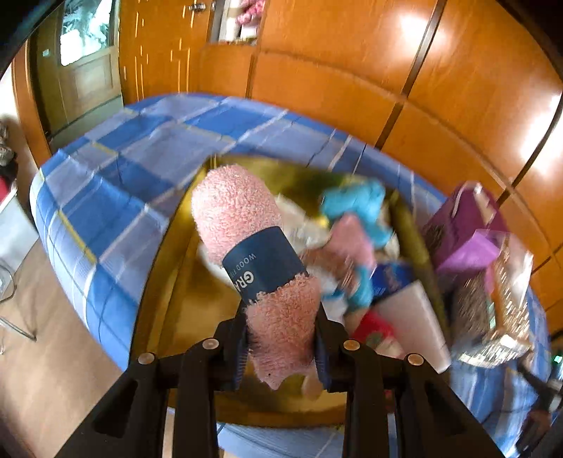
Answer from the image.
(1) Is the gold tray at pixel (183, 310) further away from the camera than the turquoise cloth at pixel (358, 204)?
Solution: no
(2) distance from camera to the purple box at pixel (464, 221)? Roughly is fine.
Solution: 181mm
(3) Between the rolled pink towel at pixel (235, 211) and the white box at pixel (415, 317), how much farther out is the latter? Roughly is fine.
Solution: 67mm
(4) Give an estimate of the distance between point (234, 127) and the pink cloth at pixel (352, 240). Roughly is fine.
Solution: 343mm
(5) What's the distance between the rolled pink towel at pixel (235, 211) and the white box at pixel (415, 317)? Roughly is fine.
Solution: 185mm
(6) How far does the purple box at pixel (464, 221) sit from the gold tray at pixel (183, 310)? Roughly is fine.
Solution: 316mm
